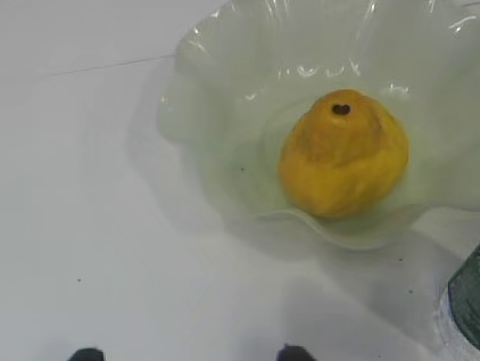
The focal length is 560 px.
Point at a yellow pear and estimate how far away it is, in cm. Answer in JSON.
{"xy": [345, 153], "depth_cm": 30.0}
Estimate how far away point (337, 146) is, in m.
0.30
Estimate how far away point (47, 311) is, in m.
0.34
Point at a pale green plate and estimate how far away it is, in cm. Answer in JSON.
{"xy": [284, 44], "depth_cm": 40.2}
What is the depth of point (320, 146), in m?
0.30
